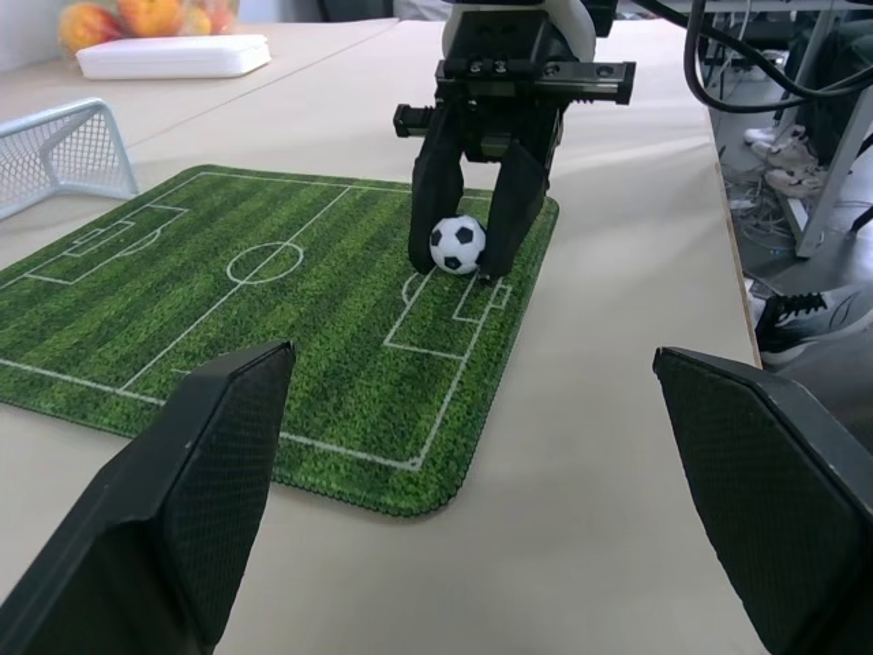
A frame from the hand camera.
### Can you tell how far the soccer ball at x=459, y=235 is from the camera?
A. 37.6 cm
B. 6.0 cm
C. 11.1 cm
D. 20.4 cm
D

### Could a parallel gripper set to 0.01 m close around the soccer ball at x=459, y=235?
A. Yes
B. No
B

